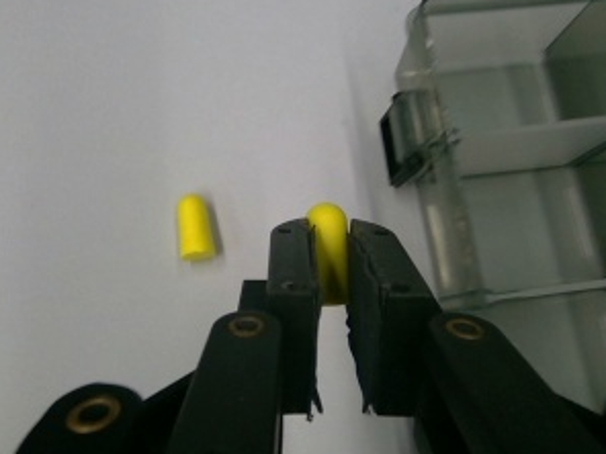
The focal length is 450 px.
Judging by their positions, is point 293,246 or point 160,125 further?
point 160,125

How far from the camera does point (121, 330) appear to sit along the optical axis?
6.36 inches

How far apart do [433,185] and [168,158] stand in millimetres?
102

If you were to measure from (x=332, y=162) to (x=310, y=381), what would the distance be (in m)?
0.118

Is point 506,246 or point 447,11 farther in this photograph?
point 506,246

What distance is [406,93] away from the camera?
0.147 meters

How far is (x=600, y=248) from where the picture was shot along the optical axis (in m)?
0.168

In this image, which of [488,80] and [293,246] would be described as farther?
[488,80]

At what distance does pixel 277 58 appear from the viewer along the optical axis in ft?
0.617

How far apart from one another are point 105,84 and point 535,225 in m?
0.182

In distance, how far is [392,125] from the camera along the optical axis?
6.18 inches

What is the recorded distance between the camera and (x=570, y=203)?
17.5 cm

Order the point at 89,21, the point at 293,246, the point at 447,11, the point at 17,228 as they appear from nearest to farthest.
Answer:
the point at 293,246
the point at 447,11
the point at 17,228
the point at 89,21

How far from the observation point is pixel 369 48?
190 millimetres

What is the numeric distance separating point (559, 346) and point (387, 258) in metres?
0.119

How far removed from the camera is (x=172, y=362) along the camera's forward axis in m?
0.160

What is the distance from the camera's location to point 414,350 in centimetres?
7.0

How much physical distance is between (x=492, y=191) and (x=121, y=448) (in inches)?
6.41

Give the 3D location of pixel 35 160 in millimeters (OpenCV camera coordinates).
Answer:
(-109, -27, 175)

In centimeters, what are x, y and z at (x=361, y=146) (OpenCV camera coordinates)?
(2.3, -3.3, 18.0)

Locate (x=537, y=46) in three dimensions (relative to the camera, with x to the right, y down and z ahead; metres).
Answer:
(0.093, -0.072, 0.178)

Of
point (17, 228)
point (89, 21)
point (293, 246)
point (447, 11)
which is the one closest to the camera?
point (293, 246)

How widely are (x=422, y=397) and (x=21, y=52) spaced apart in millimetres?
209
